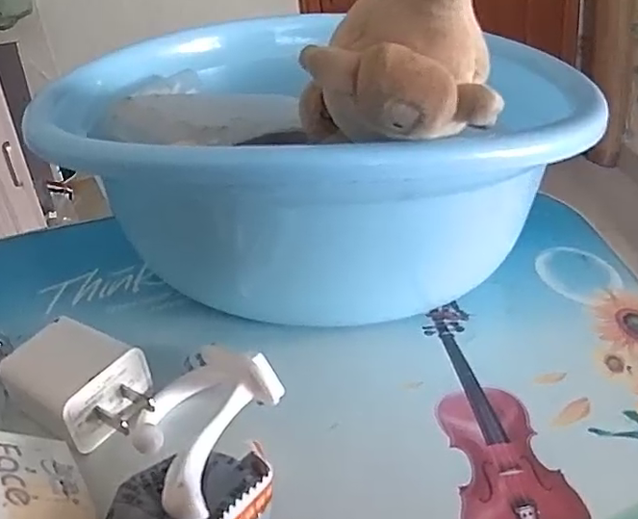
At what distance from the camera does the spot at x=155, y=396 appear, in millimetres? 192 mm.
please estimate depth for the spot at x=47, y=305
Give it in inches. 10.5 in.
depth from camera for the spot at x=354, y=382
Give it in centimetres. 21.6 cm.
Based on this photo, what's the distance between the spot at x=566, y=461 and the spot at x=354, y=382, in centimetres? 8.3 cm.
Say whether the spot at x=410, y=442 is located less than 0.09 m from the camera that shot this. No.
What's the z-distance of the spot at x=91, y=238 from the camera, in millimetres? 318 mm.
